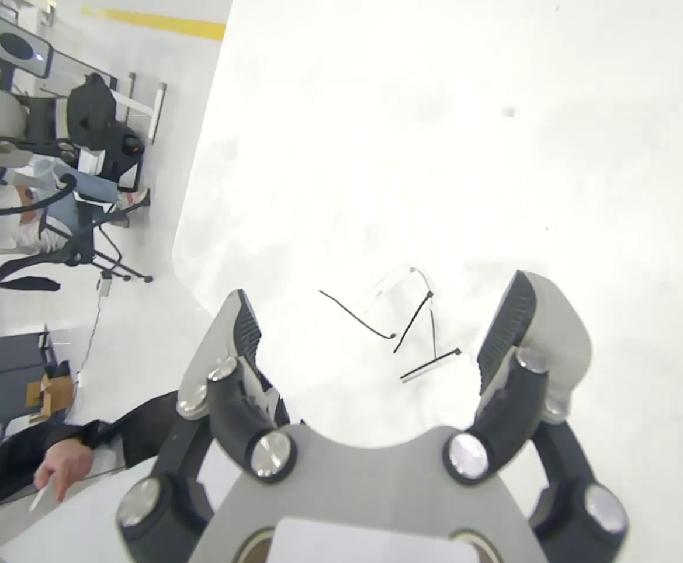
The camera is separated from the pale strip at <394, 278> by 0.3 metres.
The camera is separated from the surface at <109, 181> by 2.4 metres.
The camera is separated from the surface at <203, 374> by 0.1 metres.
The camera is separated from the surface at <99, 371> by 3.2 metres.
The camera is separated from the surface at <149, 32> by 2.4 metres.
